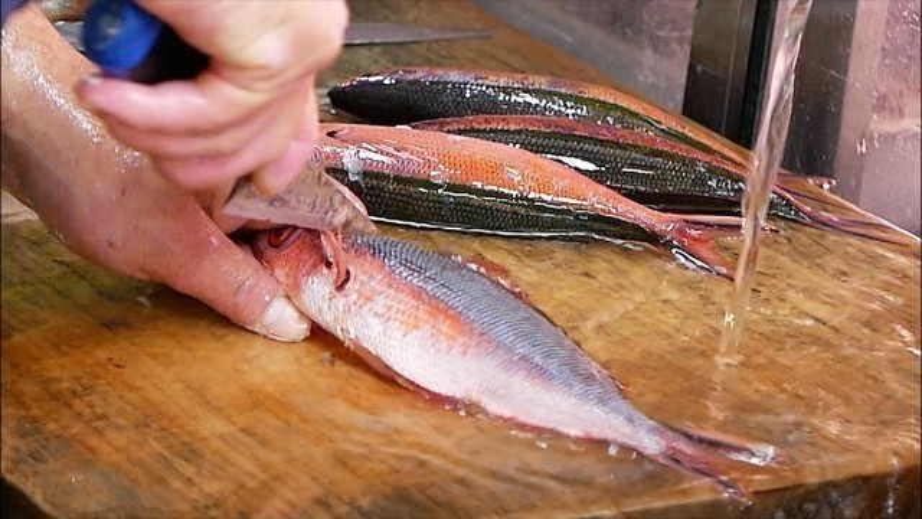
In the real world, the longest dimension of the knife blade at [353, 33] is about 0.264 m.
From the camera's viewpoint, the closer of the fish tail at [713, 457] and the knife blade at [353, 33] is the fish tail.
